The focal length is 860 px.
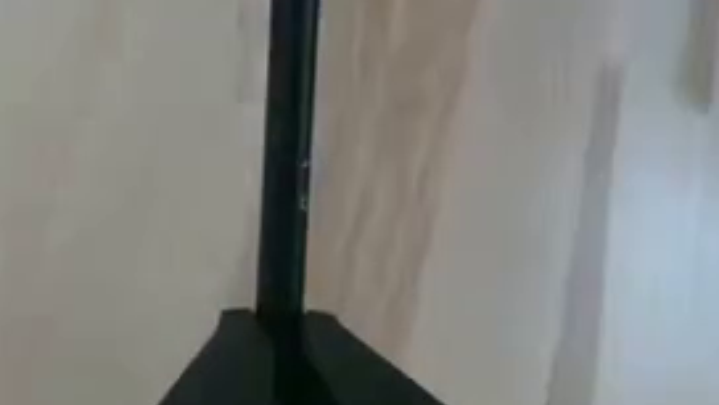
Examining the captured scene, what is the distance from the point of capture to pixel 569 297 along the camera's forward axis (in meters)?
0.24

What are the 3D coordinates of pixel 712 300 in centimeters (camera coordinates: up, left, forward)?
(-2.8, -10.0, 26.9)

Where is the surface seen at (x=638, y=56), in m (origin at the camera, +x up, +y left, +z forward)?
(0.043, -0.081, 0.273)

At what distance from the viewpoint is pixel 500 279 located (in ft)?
0.75

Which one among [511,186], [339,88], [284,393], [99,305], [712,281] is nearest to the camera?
[284,393]

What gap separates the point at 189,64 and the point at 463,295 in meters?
0.09

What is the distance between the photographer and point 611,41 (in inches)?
10.56

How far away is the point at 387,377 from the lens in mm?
87

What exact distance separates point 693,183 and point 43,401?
20.0 cm

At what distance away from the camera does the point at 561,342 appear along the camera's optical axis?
0.775 feet

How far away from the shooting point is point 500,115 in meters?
0.24

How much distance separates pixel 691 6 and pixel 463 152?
0.11 meters

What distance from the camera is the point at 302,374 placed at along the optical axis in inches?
3.58

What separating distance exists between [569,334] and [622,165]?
2.12 inches

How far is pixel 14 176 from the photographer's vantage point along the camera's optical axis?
168mm

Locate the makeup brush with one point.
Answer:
(289, 41)

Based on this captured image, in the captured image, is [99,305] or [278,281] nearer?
[278,281]

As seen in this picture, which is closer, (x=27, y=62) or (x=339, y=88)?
(x=27, y=62)
